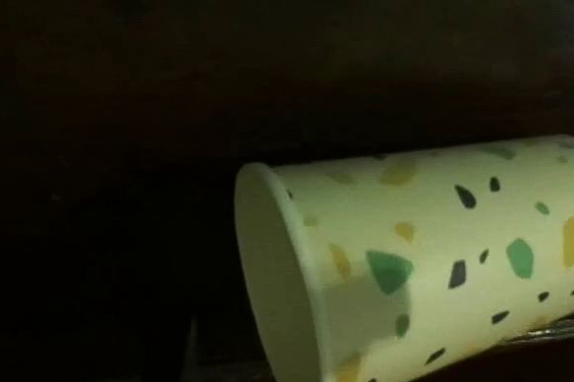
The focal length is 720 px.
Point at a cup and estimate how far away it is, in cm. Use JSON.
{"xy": [422, 251], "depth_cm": 19.5}
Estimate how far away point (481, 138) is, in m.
0.255
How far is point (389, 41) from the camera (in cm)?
22.4
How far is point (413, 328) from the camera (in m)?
0.197
